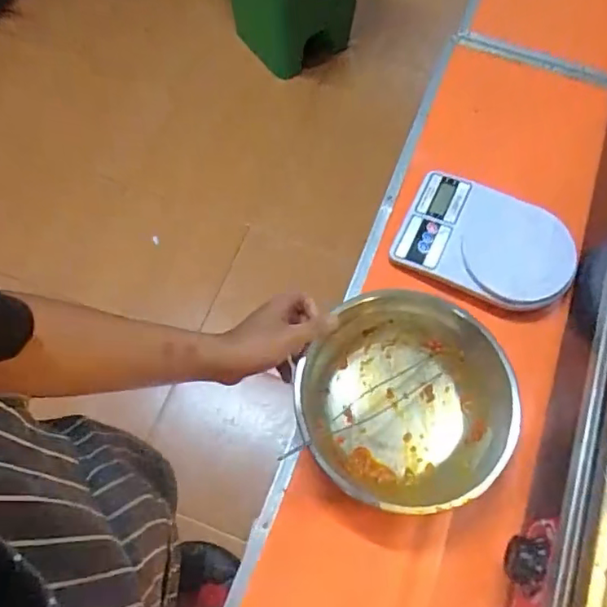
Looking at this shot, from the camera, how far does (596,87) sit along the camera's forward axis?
0.86 metres

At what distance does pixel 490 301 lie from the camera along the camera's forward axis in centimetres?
70.4

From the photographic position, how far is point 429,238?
2.406ft

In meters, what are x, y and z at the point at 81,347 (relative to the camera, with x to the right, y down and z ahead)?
(-0.198, 0.040, 0.507)

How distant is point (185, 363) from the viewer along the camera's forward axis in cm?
54.7

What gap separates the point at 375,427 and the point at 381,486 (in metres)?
0.07

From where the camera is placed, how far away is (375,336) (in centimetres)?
66.6

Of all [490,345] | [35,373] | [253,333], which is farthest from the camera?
[490,345]

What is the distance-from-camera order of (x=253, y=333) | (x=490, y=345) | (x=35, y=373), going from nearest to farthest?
1. (x=35, y=373)
2. (x=253, y=333)
3. (x=490, y=345)

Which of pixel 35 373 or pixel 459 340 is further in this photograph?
pixel 459 340

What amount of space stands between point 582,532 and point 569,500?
0.03 meters

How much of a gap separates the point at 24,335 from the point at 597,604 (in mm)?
510

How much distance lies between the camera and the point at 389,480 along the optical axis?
622 millimetres

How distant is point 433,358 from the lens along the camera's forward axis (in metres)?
0.66

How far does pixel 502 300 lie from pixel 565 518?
10.74 inches

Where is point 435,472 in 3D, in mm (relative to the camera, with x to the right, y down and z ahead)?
(146, 187, 622)

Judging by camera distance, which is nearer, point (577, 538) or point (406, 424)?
point (577, 538)

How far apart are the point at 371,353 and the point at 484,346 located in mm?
128

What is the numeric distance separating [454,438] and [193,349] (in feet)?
1.03

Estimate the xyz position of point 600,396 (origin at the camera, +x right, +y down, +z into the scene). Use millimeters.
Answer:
(298, 93, 565)

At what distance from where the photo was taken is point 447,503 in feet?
1.80

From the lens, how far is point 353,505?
61.1 cm

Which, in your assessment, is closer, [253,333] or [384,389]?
[253,333]
